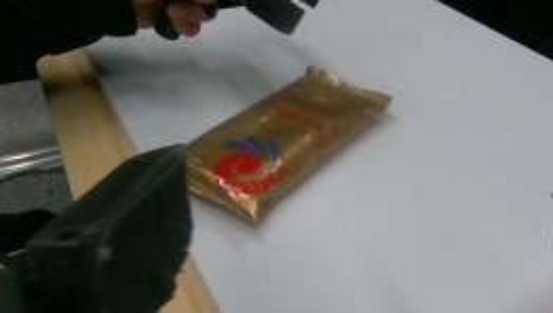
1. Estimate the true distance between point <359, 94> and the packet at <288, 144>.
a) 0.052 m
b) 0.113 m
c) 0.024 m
b) 0.113 m
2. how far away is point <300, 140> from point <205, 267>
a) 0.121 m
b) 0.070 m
a) 0.121 m
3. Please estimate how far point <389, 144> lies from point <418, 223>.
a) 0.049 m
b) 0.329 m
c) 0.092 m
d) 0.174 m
c) 0.092 m
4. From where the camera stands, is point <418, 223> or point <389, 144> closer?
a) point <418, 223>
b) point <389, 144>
a) point <418, 223>
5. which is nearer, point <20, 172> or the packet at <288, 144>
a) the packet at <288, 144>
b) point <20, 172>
a) the packet at <288, 144>
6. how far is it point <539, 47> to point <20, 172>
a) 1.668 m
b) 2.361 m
a) 1.668 m
